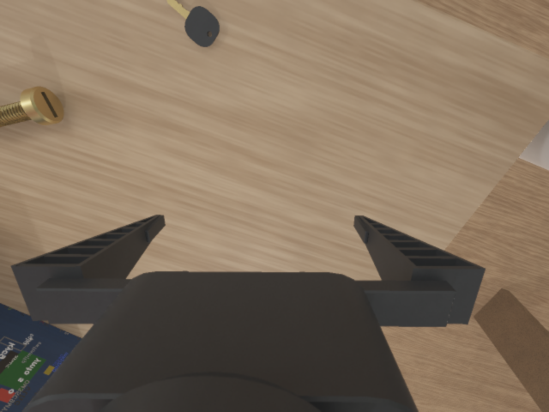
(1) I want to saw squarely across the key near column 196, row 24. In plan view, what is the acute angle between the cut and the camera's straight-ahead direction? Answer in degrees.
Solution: 39
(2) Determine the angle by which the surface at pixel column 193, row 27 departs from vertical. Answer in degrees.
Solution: 90
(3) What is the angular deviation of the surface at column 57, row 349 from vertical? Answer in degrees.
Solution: 0
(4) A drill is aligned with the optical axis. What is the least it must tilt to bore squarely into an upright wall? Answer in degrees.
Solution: 62
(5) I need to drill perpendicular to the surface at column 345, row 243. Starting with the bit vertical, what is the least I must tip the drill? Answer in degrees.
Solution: 0
